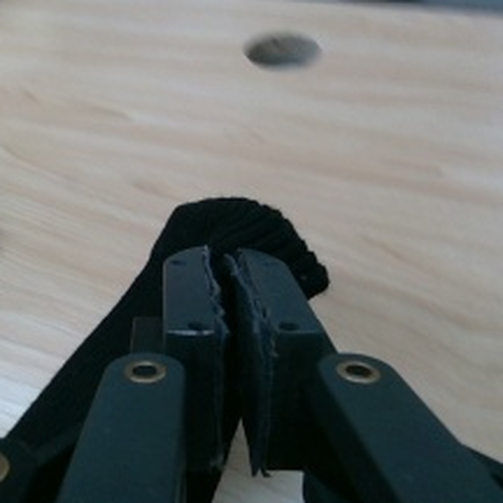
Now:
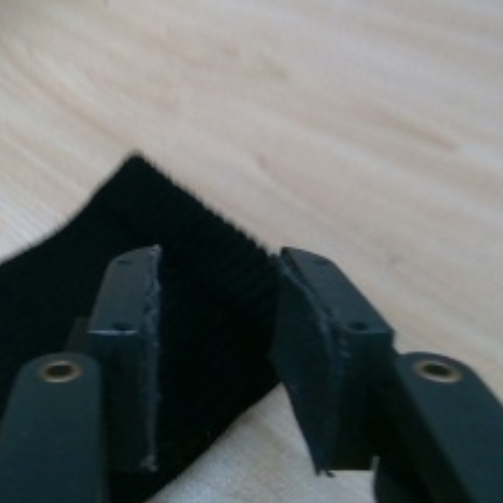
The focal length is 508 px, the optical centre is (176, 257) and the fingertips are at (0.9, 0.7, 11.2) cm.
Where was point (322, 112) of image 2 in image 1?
[52, 114]
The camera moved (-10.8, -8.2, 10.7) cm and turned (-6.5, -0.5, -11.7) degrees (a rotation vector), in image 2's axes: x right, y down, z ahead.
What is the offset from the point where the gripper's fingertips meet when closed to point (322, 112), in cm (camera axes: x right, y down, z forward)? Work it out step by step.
In image 1: (52, 114)
Lens distortion: small
With the camera's turn undone = (52, 114) rotated by (6.5, 0.5, 11.7) degrees = (90, 27)
Disparity in x = 90 - 322 = -232 px
Pixels from centre = 90 - 176 = -86 px
Depth = (focal length · move right - pixels from centre · move ahead) / disparity = (508 · (-10.8) - (-86) · 10.7) / (-232) = (-5486.4 - (-920.2)) / (-232) = -4566.2 / (-232) = 19.7 cm
Right of the camera = (x - centre x) · depth / focal length = (322 - 176) · 19.7 / 508 = 5.7 cm
Down from the camera = (y - centre y) · depth / focal length = (112 - 257) · 19.7 / 508 = -5.6 cm
Offset = (right, down, depth) - fingertips = (5.7, -5.6, 19.7) - (0.9, 0.7, 11.2) = (4.8, -6.3, 8.5) cm
Between the fingers? no
